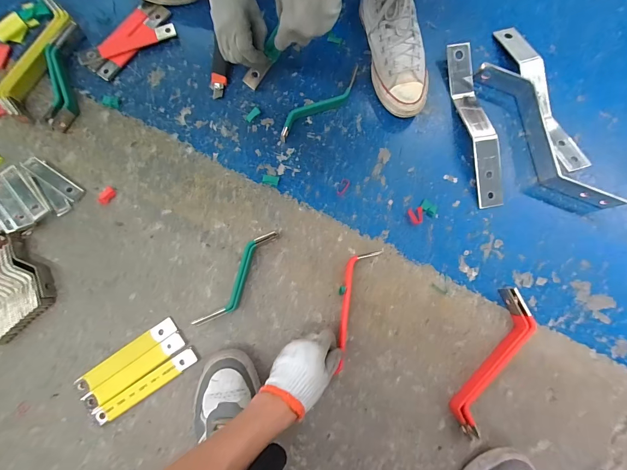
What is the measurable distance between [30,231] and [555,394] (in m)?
0.986

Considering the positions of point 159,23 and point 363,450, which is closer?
point 363,450

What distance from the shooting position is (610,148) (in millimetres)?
624

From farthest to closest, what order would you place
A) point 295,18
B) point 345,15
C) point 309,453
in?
point 345,15 → point 309,453 → point 295,18

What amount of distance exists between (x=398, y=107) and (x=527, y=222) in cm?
33.8

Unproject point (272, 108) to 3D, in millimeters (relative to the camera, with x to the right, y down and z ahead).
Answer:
(-82, -252, 608)

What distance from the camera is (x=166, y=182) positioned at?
58.0 cm

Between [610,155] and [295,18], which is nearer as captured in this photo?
[295,18]

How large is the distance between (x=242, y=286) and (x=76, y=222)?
331mm

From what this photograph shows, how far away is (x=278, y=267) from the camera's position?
0.565 meters

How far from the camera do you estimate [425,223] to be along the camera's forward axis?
591 millimetres

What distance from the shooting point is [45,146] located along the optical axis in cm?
57.8

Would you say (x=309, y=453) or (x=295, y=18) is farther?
(x=309, y=453)

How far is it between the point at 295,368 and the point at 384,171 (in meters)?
0.394

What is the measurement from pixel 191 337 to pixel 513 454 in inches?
22.10

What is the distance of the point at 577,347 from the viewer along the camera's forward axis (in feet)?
1.859

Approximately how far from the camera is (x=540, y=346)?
1.858 ft

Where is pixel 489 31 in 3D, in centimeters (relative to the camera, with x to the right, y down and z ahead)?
(37.4, -43.3, 65.2)

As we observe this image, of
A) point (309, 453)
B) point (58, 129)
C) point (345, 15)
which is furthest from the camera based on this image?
point (345, 15)

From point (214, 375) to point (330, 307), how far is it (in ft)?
0.719

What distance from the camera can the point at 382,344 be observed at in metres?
0.550

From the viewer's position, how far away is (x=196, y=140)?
0.593m

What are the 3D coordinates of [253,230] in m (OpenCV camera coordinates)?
(-0.112, -0.008, 0.567)
